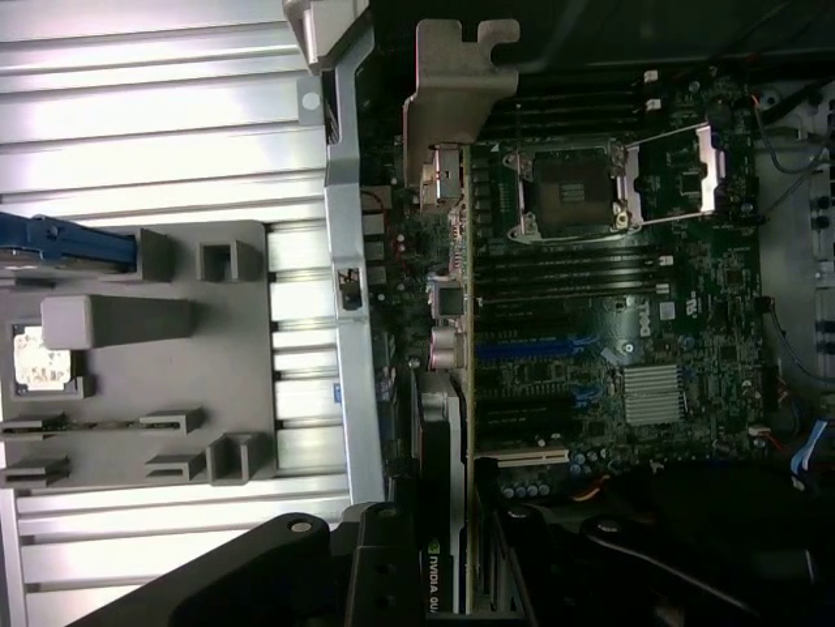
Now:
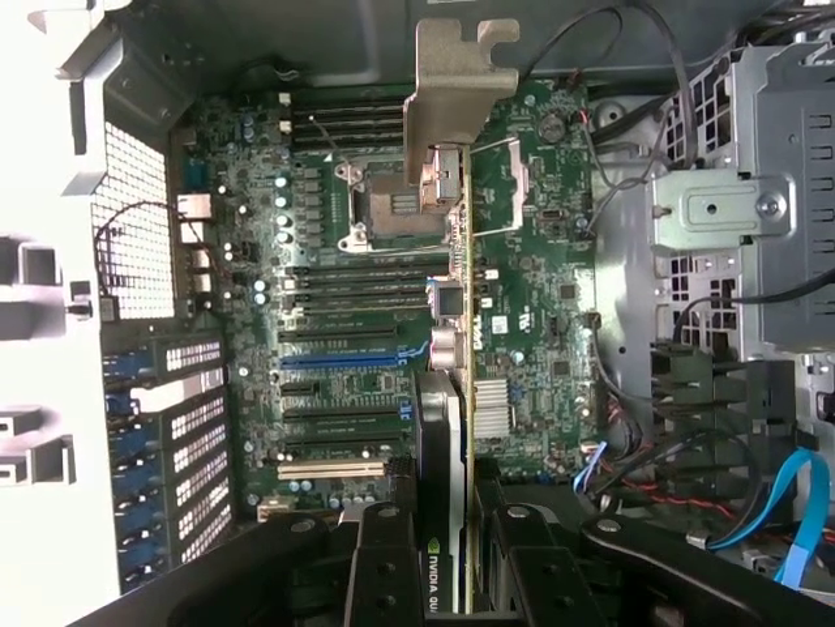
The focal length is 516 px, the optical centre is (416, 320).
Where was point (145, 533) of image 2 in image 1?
hidden
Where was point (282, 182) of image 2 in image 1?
hidden
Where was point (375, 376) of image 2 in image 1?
[545, 365]
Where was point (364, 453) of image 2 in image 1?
[540, 442]
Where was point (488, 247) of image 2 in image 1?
[655, 234]
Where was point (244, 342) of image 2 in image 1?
[414, 335]
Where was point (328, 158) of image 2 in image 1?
[495, 148]
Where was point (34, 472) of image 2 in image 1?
[214, 469]
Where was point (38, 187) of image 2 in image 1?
[195, 184]
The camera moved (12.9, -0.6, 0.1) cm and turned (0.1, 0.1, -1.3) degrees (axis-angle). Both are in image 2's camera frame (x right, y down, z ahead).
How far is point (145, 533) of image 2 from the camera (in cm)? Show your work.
Match in image 1: hidden, so can't triangulate
Depth ~ 28.5 cm
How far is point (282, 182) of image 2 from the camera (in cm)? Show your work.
Match in image 1: hidden, so can't triangulate
Depth ~ 38.2 cm
